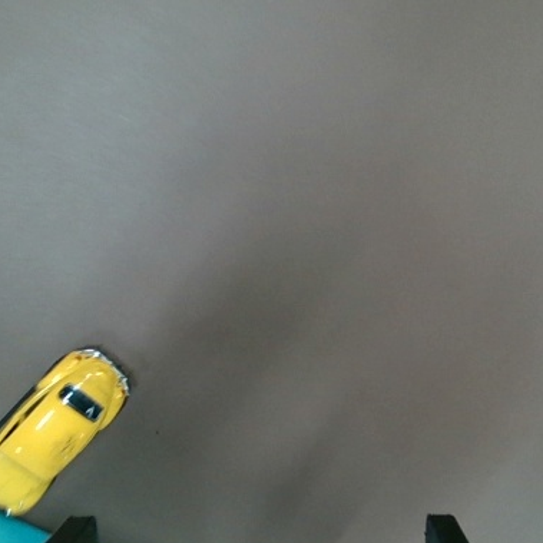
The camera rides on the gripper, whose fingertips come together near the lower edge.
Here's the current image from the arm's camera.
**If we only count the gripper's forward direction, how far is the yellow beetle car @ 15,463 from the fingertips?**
About 0.148 metres along the axis.

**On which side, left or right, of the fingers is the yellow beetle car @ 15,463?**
I'd say left.

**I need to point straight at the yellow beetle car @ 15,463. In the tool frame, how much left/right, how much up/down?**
You'd move 0.151 metres to the left and 0.035 metres down.

